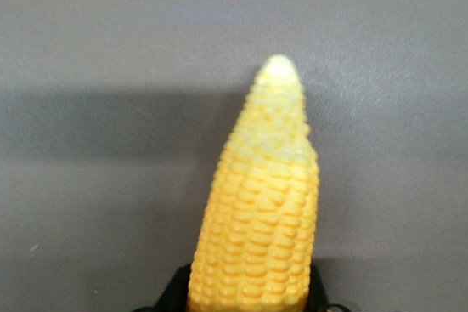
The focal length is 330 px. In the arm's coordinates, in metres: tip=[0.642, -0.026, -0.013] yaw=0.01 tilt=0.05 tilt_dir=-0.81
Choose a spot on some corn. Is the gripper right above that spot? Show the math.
Corn: pixel (249, 277)
Spot straight below the gripper: (247, 281)
Error right in the picture ~ 0.002 m
Error up in the picture ~ 0.027 m
Picture right, in the arm's axes = (cos(yaw), sin(yaw)) = (cos(0.01), sin(0.01)) = (1.000, 0.010)
Picture up, in the arm's axes = (-sin(yaw), cos(yaw)) = (-0.010, 1.000)
Move = error right * picture right + error up * picture up = 0.002 * (1.000, 0.010) + 0.027 * (-0.010, 1.000) = (0.002, 0.027) m
New position = tip + move = (0.642, -0.026) + (0.002, 0.027) = (0.644, 0.001) m
Distance to move = sqrt(0.002**2 + 0.027**2) = 0.027 m
Lined up (within 0.02 m)? 0.027 >= 0.02, so no
